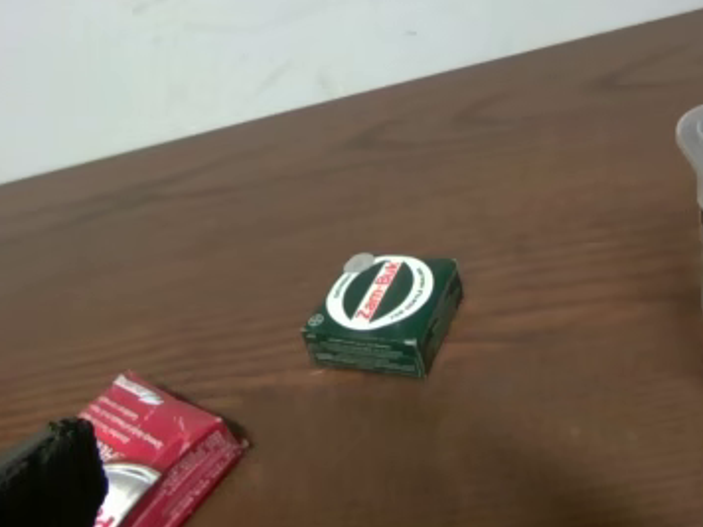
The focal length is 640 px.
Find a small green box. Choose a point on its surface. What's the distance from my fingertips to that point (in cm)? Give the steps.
Where the fingertips would meet: pixel (382, 447), depth ~ 9.5 cm
Small green box: pixel (378, 326), depth ~ 31.0 cm
Ahead = object depth - fingertip depth = 31.0 - 9.5 = 21.5 cm
Right of the fingertips ~ -0.4 cm
Down from the fingertips ~ 1.8 cm
Straight-line distance = sqrt(ahead**2 + right**2 + down**2) = sqrt(21.5**2 + (-0.4)**2 + 1.8**2) = 21.6 cm
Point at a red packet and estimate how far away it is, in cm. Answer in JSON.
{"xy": [168, 445], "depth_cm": 27.0}
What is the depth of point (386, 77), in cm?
60.4
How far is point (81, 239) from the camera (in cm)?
51.0
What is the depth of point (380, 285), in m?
0.330
